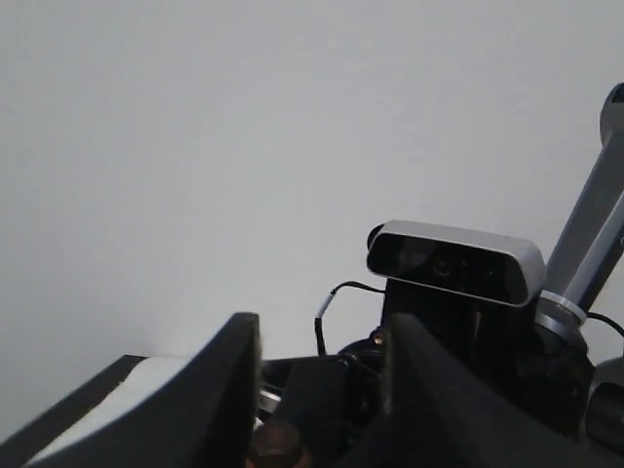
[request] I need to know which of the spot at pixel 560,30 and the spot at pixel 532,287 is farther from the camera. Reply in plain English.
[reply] Comparing the spot at pixel 560,30 with the spot at pixel 532,287, the object at greater depth is the spot at pixel 560,30.
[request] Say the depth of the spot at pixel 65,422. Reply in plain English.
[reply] The spot at pixel 65,422 has a depth from the camera of 65.2 cm.
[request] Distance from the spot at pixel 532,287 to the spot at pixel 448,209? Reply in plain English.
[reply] The estimated distance from the spot at pixel 532,287 to the spot at pixel 448,209 is 49.4 cm.
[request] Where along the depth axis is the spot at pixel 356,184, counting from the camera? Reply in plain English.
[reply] Seen from the camera, the spot at pixel 356,184 lies at a depth of 70.9 cm.
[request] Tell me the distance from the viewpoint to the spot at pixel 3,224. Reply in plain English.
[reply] The spot at pixel 3,224 has a depth from the camera of 85.4 cm.
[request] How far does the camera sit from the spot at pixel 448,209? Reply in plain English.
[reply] The estimated depth of the spot at pixel 448,209 from the camera is 68.4 cm.
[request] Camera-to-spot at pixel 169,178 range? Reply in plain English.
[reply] The camera is separated from the spot at pixel 169,178 by 77.2 cm.
